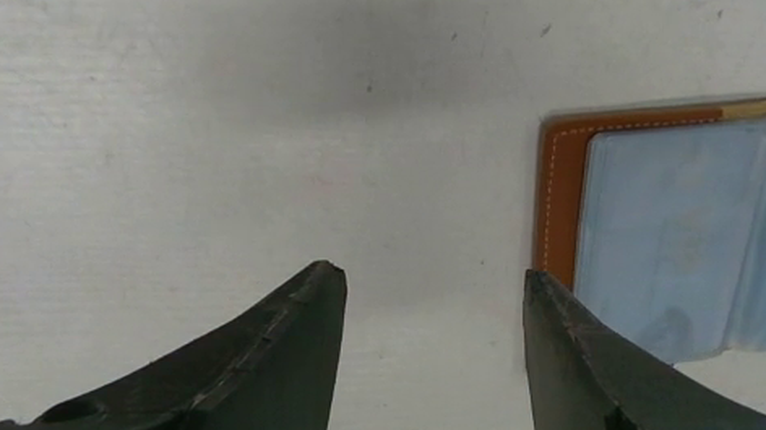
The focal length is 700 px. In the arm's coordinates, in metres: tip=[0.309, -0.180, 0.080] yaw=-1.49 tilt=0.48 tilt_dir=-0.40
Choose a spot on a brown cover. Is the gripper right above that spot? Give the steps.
Brown cover: at (570, 129)
Going straight down, the gripper lands at: (385, 160)
Gap right in the picture ~ 0.056 m
Gap up in the picture ~ 0.007 m
Picture right, in the arm's axes = (cos(yaw), sin(yaw)) = (cos(-1.49), sin(-1.49)) = (0.081, -0.997)
Picture up, in the arm's axes = (-sin(yaw), cos(yaw)) = (0.997, 0.081)
Move = gap right * picture right + gap up * picture up = 0.056 * (0.081, -0.997) + 0.007 * (0.997, 0.081) = (0.012, -0.055) m
Goal = tip + move = (0.309, -0.180) + (0.012, -0.055) = (0.321, -0.235) m
Distance to move = sqrt(0.012**2 + (-0.055)**2) = 0.056 m
Lined up (within 0.02 m)? 0.056 >= 0.02, so no
